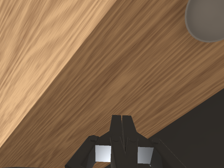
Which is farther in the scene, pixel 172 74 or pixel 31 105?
pixel 31 105

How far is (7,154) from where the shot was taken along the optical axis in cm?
50.7

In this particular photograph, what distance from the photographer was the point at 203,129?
1.703 feet

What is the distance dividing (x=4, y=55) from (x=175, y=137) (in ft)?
2.115

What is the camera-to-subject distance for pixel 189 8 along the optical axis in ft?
0.914

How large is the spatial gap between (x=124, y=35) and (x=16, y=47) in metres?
0.259

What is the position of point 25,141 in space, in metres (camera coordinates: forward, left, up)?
(0.473, 0.292, -0.194)

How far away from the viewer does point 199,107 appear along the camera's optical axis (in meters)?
0.601

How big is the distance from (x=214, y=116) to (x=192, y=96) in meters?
0.248

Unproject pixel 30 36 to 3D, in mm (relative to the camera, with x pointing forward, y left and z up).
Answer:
(333, 189, 110)

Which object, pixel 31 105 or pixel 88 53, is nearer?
pixel 88 53

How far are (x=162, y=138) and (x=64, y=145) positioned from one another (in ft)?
1.380

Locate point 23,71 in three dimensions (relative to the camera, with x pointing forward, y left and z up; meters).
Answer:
(0.371, 0.229, 0.031)

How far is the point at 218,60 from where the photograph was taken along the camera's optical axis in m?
0.324

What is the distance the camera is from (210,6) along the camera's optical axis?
11.13 inches

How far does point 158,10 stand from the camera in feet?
0.966

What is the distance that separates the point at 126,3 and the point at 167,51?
13.3 cm

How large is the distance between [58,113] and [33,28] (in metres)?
0.229

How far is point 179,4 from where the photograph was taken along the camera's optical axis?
0.288m

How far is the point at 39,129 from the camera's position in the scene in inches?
17.59
